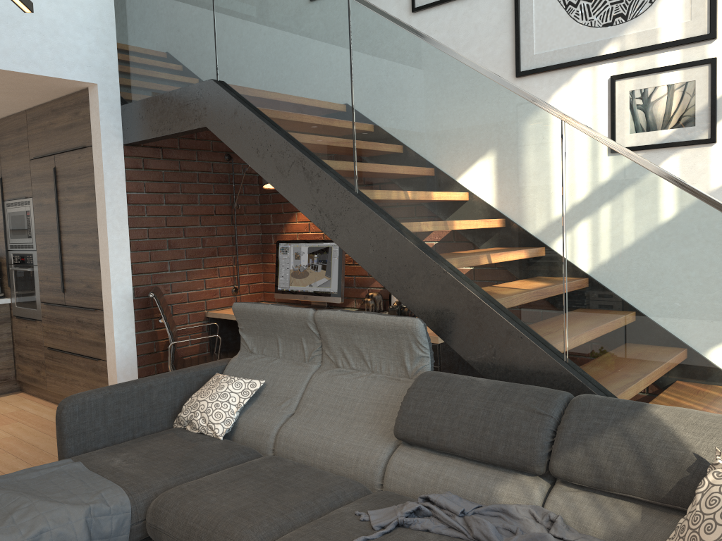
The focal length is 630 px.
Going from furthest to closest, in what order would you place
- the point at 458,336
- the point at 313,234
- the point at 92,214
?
the point at 313,234 → the point at 92,214 → the point at 458,336

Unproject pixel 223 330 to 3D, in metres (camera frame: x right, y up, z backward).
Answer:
(-1.11, -0.48, -5.02)

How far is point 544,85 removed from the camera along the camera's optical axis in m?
3.59

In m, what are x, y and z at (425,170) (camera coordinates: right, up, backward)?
(0.29, 0.45, -2.79)

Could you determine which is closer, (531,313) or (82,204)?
(531,313)

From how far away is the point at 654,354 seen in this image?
222 centimetres

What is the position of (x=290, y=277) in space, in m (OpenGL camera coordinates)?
(-0.55, -0.06, -4.87)

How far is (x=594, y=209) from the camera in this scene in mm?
2318

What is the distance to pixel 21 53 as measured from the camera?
12.6 ft

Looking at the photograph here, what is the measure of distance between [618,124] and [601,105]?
151 mm

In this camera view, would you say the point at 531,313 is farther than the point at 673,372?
Yes

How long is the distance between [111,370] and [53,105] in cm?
202

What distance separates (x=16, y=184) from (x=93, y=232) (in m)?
1.35

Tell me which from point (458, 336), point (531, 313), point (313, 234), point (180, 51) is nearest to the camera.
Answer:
point (531, 313)

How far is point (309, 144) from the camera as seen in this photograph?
324 cm

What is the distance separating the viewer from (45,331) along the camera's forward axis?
5.08m

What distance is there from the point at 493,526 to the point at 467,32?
3.02 metres

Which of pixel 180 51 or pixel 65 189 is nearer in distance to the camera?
pixel 180 51

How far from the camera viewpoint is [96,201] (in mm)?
4359

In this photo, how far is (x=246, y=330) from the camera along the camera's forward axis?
3464 mm

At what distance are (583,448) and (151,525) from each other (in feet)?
5.11

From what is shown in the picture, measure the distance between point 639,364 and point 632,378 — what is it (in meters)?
0.06

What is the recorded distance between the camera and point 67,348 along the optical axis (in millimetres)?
4842
